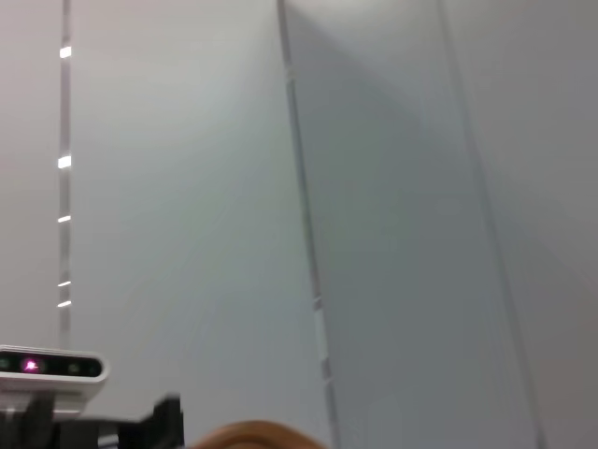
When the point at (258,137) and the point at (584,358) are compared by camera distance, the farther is the point at (258,137).
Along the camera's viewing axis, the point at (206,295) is 0.642 m out.
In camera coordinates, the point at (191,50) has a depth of 0.712 m.
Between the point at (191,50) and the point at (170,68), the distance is 0.036 m.
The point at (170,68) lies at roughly 0.702 m from the camera.
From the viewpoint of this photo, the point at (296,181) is 0.690 m away.
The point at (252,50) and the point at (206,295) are 0.317 m apart.
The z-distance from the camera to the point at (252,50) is 0.725 m.
